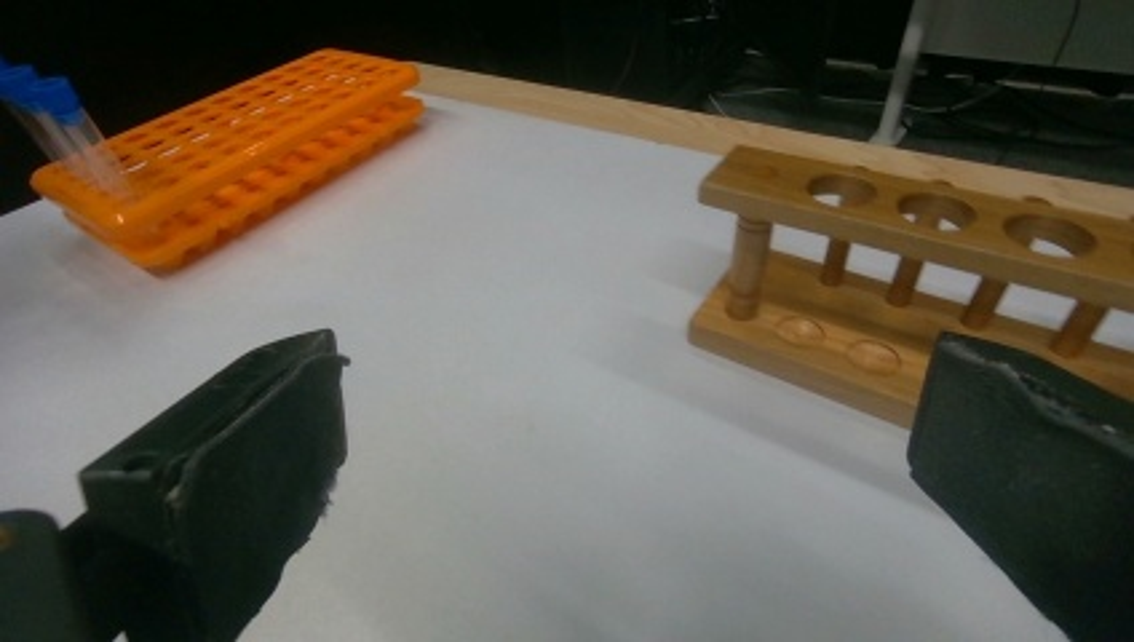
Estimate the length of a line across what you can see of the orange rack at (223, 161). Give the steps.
Actual size ~ 22.6 cm
Edge pixels: (83, 228), (405, 90)
Apparent size = sqrt((405 - 83)**2 + (228 - 90)**2) = 350 px
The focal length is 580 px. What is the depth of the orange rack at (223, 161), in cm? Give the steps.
Distance = focal length * actual size / apparent size = 580 * 22.6 / 350 = 37.5 cm
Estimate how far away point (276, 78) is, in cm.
46.7
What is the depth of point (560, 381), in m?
0.264
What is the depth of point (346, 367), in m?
0.281
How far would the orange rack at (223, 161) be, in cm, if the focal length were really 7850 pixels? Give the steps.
Distance = focal length * actual size / apparent size = 7850 * 22.6 / 350 = 506.9 cm
